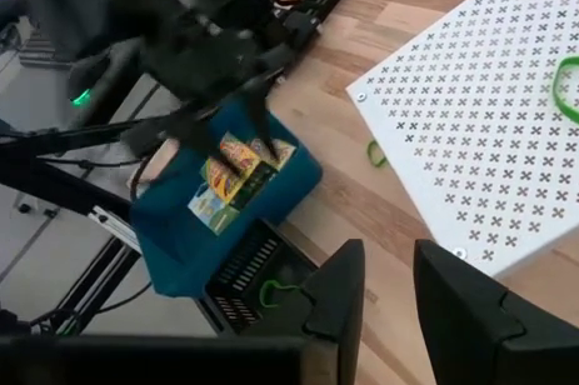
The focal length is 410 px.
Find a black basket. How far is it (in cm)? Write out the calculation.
Position in the image: (265, 258)
Edges: (219, 311), (288, 242)
Size in pixels = sqrt((288 - 219)**2 + (311 - 242)**2) = 98 px
Actual size ~ 11.0 cm
Depth = focal length * actual size / size in pixels = 410 * 11.0 / 98 = 46.0 cm
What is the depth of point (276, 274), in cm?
48.7
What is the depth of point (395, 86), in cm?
34.3
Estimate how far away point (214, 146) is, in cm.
38.7
